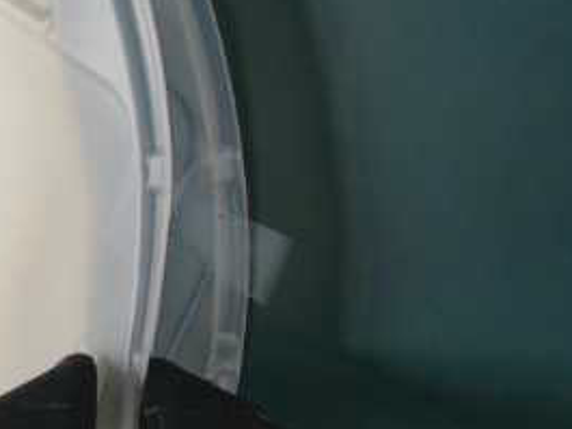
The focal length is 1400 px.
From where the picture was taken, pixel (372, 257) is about 0.154 metres away.
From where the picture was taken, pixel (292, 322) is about 0.160 metres away.
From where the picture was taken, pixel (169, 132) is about 0.152 metres away.
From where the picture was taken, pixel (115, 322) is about 0.155 metres away.
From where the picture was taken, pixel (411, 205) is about 0.152 metres away.
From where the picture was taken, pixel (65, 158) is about 0.169 metres away.
